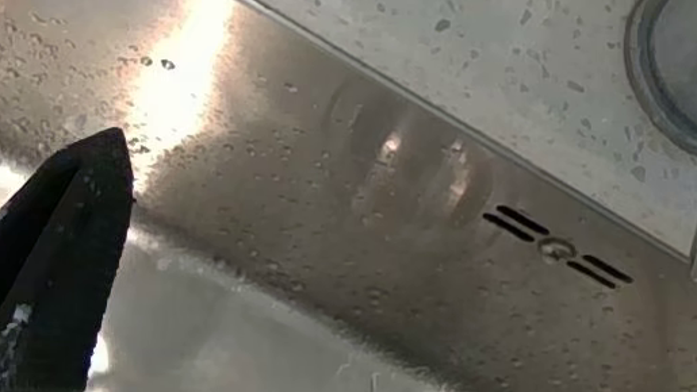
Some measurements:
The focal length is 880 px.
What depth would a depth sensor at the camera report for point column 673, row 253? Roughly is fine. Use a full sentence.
From the viewpoint of this photo, point column 673, row 253 is 24 cm away.
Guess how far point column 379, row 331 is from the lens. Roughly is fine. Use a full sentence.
The camera is separated from point column 379, row 331 by 38 cm.
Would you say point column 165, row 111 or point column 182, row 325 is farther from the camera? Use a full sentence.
When point column 165, row 111 and point column 182, row 325 are compared by camera distance, the farther is point column 182, row 325.
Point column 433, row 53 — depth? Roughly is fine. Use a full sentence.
Seen from the camera, point column 433, row 53 lies at a depth of 23 cm.
